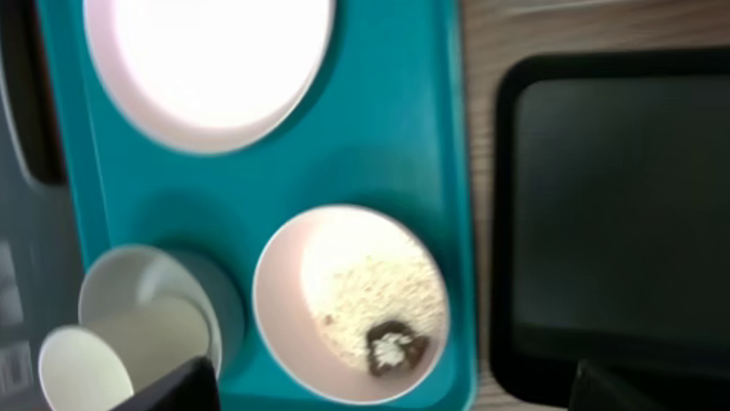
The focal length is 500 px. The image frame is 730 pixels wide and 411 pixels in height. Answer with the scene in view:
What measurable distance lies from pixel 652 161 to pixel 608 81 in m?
0.050

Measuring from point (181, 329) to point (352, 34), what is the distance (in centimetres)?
23.1

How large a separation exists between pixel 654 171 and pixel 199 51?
0.973 ft

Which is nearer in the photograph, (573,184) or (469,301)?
(573,184)

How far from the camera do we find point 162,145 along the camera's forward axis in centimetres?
37.4

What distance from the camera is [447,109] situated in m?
0.296

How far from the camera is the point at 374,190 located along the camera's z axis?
12.65 inches

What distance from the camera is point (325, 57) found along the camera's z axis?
1.047ft

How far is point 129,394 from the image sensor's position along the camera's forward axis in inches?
11.88

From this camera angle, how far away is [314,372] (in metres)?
0.311

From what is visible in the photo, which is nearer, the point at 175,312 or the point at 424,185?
the point at 424,185

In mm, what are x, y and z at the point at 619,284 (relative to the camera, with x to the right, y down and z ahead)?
(146, 46, 277)

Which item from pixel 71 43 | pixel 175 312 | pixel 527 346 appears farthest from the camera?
pixel 71 43

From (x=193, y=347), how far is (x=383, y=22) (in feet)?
0.836

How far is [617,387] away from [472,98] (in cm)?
23.5

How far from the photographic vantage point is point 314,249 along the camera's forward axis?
12.39 inches

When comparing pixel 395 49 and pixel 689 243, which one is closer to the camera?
pixel 689 243

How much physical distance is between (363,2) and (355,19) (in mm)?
11

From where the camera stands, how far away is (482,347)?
0.308 m

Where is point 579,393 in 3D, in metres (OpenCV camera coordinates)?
(0.040, 0.035, 0.089)

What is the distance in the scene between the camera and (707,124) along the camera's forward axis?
0.250m

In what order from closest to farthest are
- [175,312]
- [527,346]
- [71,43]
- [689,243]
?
1. [689,243]
2. [527,346]
3. [175,312]
4. [71,43]

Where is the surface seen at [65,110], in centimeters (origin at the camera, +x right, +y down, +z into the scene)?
(-22.6, -7.2, 38.6)
